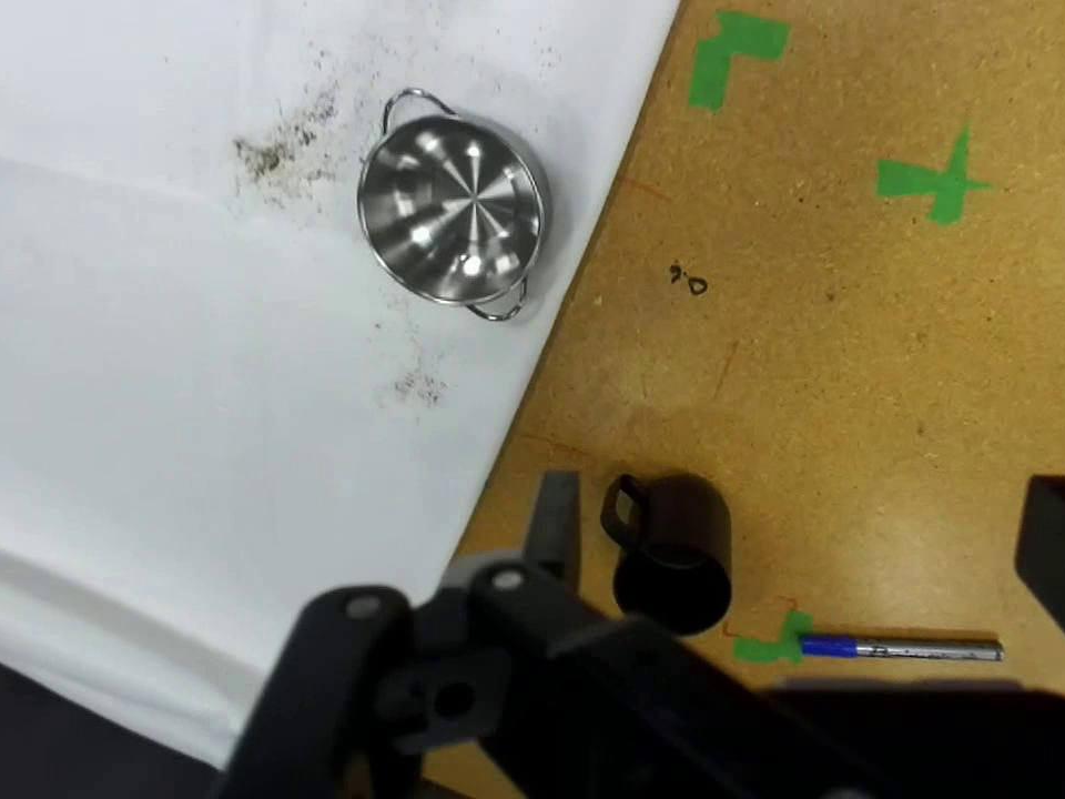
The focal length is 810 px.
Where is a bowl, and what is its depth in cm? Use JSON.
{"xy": [454, 211], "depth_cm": 52.0}
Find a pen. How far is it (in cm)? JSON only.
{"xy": [920, 649], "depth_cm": 67.8}
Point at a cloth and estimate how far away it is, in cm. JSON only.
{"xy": [166, 333], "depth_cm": 61.7}
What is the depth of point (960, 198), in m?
0.531
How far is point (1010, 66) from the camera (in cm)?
49.5
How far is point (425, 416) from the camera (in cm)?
62.8
